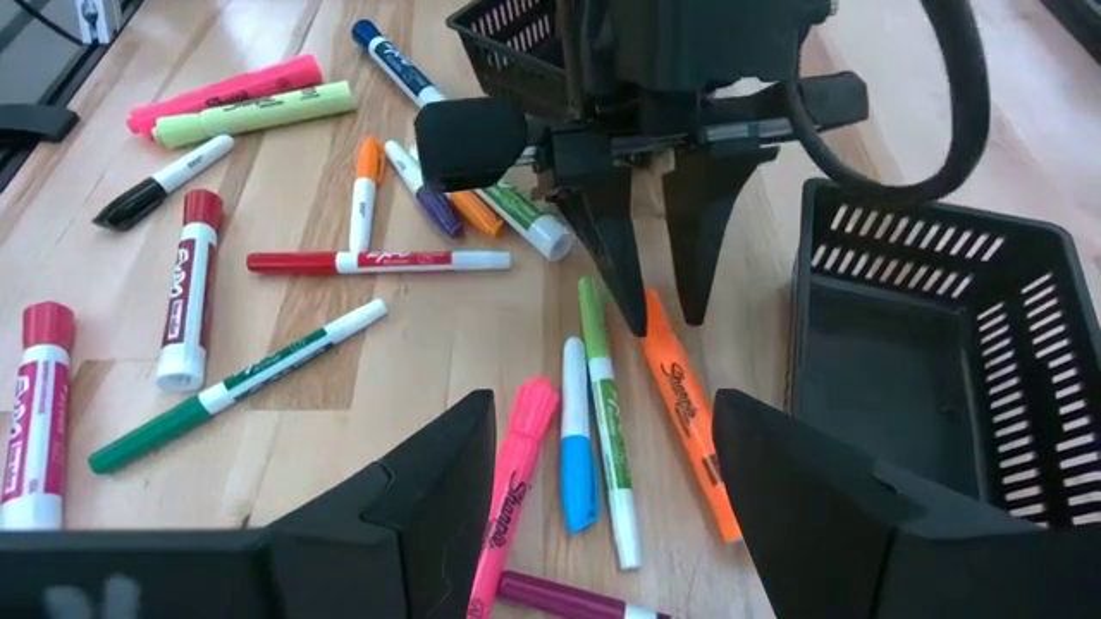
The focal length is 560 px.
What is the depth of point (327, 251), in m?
0.301
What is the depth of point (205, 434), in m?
0.245
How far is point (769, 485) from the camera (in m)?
0.084
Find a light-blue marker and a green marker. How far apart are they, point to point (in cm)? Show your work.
Light-blue marker: pixel (578, 461), depth ≈ 22.8 cm
Green marker: pixel (219, 396), depth ≈ 24.5 cm
Offset in the image plane ≈ 16.0 cm
Depth offset = 24.5 − 22.8 = 1.7 cm
Distance = √(offset in the image plane² + depth offset²) = √(16.0² + 1.7²) = 16.1 cm
